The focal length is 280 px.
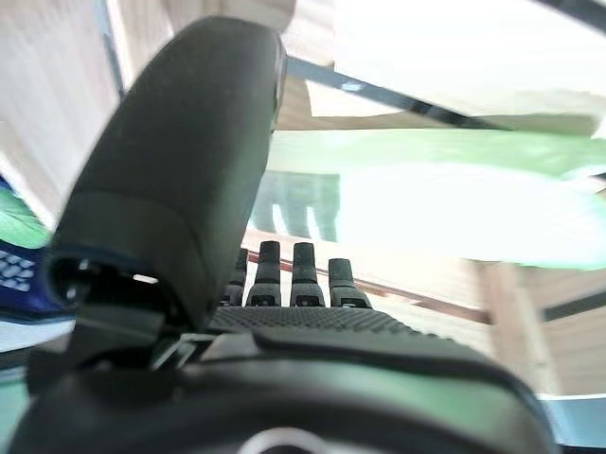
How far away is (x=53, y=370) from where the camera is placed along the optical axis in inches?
1.89

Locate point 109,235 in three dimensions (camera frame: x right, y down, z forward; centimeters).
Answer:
(-2.9, 0.1, 4.9)

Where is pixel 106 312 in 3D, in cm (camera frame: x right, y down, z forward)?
(-3.1, 1.5, 5.1)

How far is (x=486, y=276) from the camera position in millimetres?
268

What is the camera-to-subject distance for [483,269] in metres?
0.270

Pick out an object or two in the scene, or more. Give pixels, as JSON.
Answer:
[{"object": "cabbage", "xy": [445, 207]}]

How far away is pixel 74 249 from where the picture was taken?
0.048 meters

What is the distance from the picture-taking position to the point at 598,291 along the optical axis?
203 mm

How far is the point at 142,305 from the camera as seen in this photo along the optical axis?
0.171 ft

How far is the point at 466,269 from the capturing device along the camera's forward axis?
0.897ft

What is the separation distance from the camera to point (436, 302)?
27.3 cm
